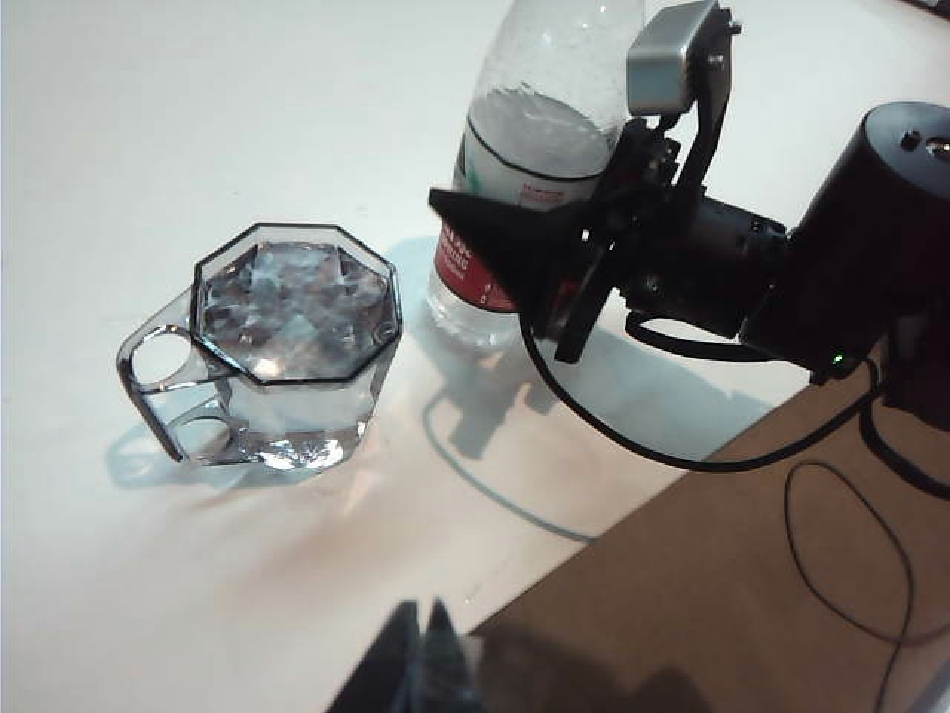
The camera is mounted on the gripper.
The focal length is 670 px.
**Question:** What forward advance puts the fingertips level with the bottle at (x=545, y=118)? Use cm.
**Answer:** To be level with the bottle at (x=545, y=118), the gripper must still advance 22.4 centimeters.

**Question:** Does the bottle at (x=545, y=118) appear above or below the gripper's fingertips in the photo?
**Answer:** In the photo, the bottle at (x=545, y=118) is above the gripper's fingertips.

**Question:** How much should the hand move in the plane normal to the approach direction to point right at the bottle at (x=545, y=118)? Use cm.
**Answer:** The in-plane displacement from the gripper axis to the bottle at (x=545, y=118) amounts to 3.1 centimeters right and 3.2 centimeters up.

